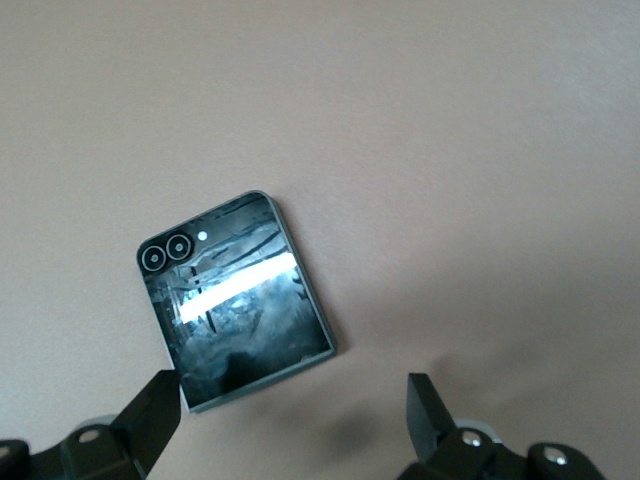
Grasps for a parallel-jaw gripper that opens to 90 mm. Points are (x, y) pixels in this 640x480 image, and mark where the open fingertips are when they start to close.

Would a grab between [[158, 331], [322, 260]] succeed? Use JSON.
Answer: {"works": true}

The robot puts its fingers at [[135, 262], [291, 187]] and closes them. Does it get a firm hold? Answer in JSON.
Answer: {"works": true}

